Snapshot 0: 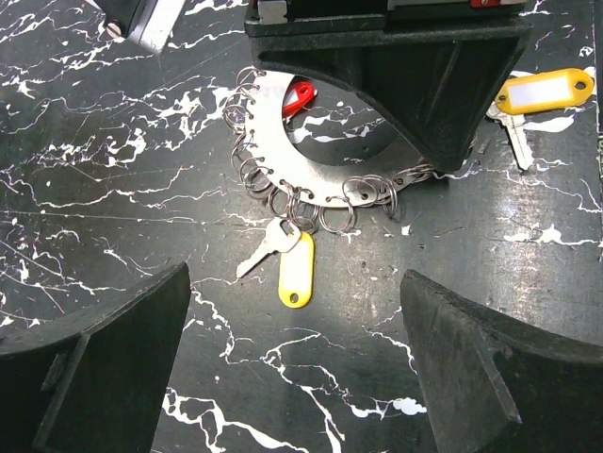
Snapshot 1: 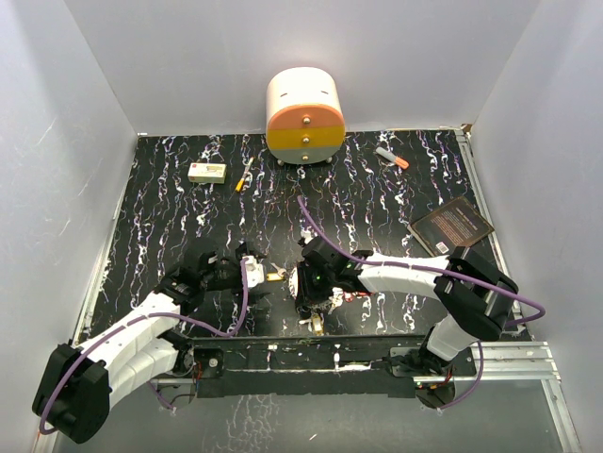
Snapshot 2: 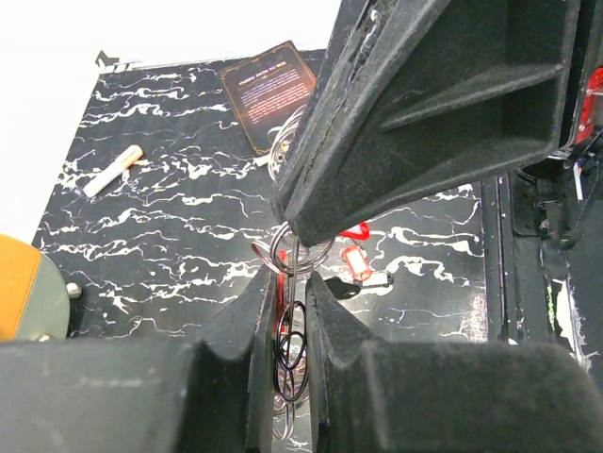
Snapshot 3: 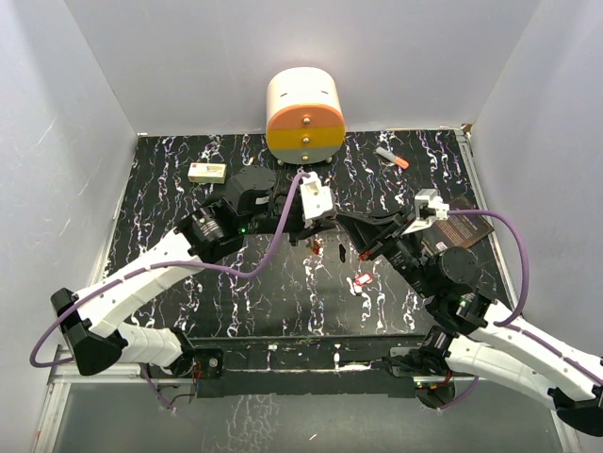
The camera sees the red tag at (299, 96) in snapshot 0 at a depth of twenty-six centimetres.
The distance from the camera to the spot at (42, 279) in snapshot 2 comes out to forty-eight centimetres.
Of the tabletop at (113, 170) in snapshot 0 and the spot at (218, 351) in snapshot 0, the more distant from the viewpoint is the tabletop at (113, 170) in snapshot 0.
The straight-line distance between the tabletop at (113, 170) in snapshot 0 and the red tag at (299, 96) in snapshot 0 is seventeen centimetres.
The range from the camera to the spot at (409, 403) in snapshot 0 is twenty centimetres.
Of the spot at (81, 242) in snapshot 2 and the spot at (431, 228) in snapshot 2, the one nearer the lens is the spot at (431, 228) in snapshot 2.
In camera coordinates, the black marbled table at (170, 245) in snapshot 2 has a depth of fifty-five centimetres.
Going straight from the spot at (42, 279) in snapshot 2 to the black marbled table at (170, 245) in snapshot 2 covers seventeen centimetres.
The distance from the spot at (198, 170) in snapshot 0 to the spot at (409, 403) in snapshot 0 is twenty-one centimetres.
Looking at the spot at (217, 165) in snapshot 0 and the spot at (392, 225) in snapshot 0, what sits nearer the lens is the spot at (392, 225) in snapshot 0.
